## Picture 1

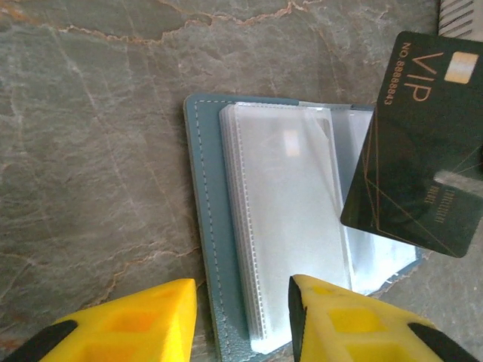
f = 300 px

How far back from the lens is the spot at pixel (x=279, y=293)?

11.3 cm

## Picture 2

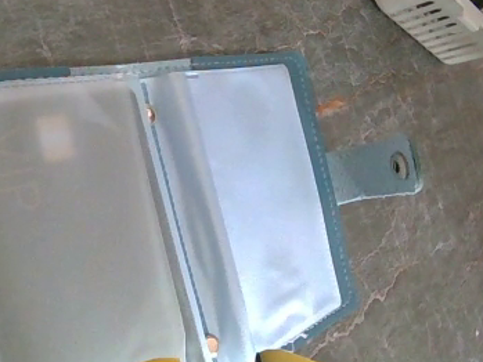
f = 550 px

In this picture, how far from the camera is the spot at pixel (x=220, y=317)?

16.1 cm

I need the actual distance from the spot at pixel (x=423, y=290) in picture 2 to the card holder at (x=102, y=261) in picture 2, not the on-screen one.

18.0 cm

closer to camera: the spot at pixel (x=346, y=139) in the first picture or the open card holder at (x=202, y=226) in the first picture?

The open card holder at (x=202, y=226) in the first picture

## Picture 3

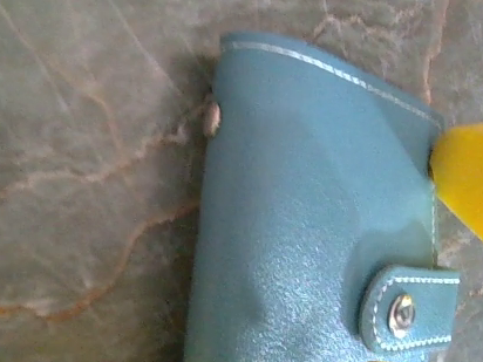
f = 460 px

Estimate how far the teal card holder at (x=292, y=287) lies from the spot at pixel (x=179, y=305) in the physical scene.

2.4 cm

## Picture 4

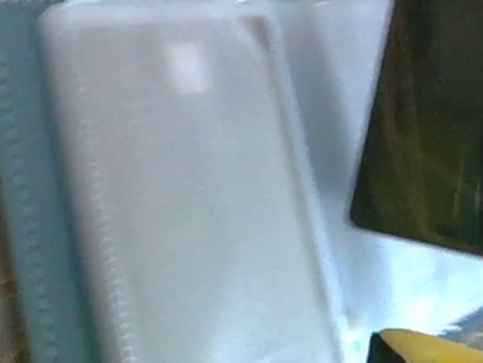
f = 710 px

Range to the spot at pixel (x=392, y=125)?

15.8 cm

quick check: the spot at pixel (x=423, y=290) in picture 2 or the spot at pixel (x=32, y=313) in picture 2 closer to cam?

The spot at pixel (x=32, y=313) in picture 2

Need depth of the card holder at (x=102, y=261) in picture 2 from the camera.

13.4 cm

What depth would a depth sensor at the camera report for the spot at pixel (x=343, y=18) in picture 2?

25.2 cm

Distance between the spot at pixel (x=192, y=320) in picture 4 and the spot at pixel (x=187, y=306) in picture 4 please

0.3 cm

